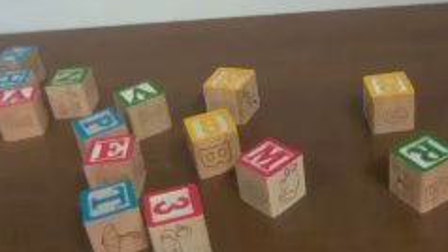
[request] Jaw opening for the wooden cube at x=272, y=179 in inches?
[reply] 1.6
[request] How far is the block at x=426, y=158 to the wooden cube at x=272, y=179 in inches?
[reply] 3.5
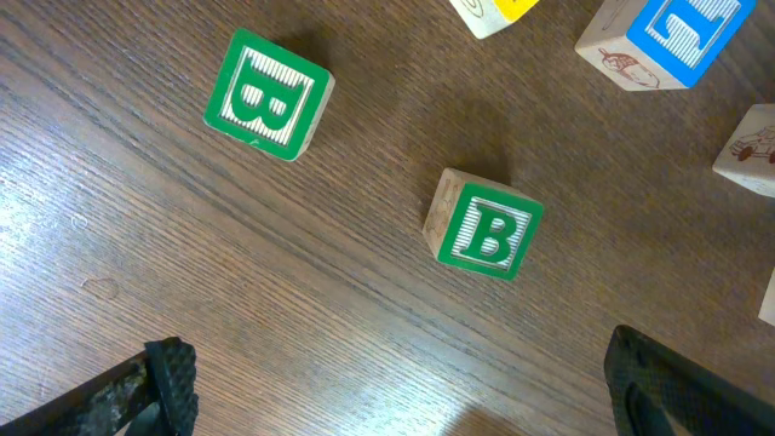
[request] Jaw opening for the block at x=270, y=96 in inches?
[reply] 1.2
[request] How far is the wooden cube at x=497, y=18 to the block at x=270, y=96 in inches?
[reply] 2.9
